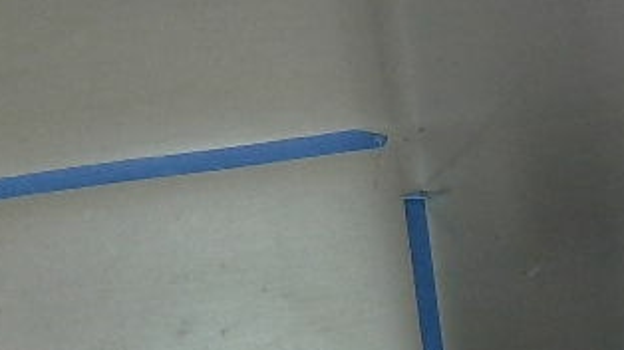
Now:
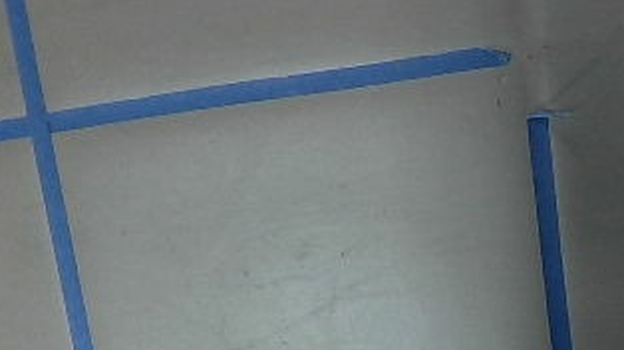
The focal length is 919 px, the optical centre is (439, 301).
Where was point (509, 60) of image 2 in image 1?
[385, 143]
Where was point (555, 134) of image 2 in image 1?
[431, 214]
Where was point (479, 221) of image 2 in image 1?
[359, 299]
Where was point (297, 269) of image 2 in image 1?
[177, 347]
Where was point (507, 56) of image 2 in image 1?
[383, 139]
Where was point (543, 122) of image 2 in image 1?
[419, 203]
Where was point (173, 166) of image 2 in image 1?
[49, 244]
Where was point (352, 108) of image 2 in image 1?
[230, 188]
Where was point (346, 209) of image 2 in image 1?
[226, 287]
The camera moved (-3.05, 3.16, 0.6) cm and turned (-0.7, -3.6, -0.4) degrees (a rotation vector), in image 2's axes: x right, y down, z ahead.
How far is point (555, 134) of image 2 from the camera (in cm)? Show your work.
In image 1: (431, 214)
Lens distortion: small
Without the rotation = (431, 214) rotated by (0.7, 3.6, 0.4) degrees = (489, 203)
Disparity in y = 203 - 134 = 69 px
Pixels from centre = 203 - 301 = -98 px
Depth = (focal length * move down - pixels from centre * move ahead) / disparity = (919 * 3.16 - (-98) * 0.6) / 69 = (2904.04 - (-58.8)) / 69 = 2962.84 / 69 = 42.9 cm
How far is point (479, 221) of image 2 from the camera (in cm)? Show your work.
In image 1: (359, 299)
Lens distortion: small
Without the rotation = (359, 299) rotated by (0.7, 3.6, 0.4) degrees = (417, 287)
Disparity in y = 287 - 221 = 66 px
Pixels from centre = 287 - 301 = -14 px
Depth = (focal length * move down - pixels from centre * move ahead) / disparity = (919 * 3.16 - (-14) * 0.6) / 66 = (2904.04 - (-8.4)) / 66 = 2912.44 / 66 = 44.1 cm
